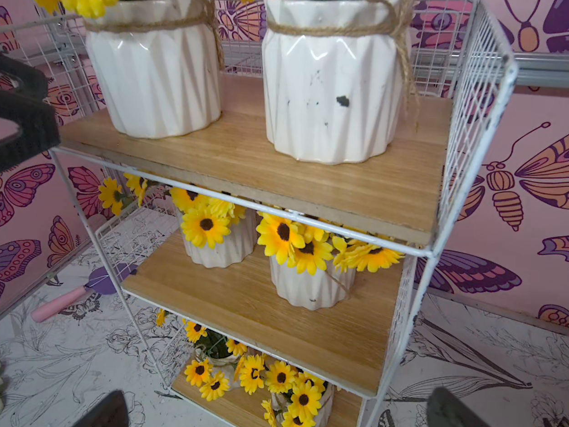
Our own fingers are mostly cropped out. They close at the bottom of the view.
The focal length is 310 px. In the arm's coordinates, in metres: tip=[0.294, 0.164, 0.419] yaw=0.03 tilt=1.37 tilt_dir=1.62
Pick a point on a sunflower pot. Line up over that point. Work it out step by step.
Sunflower pot: pixel (155, 69)
Where the gripper would land: below the picture
Error right in the picture ≈ -0.078 m
Error up in the picture ≈ 0.174 m
Picture right, in the arm's axes = (cos(yaw), sin(yaw)) = (cos(0.03), sin(0.03)) = (1.000, 0.030)
Picture up, in the arm's axes = (-sin(yaw), cos(yaw)) = (-0.030, 1.000)
Move = error right * picture right + error up * picture up = -0.078 * (1.000, 0.030) + 0.174 * (-0.030, 1.000) = (-0.083, 0.172) m
Goal = tip + move = (0.294, 0.164) + (-0.083, 0.172) = (0.211, 0.336) m
Distance to move = sqrt((-0.083)^2 + 0.172^2) = 0.191 m
Lined up already (within 0.02 m)? 0.191 >= 0.02, so no
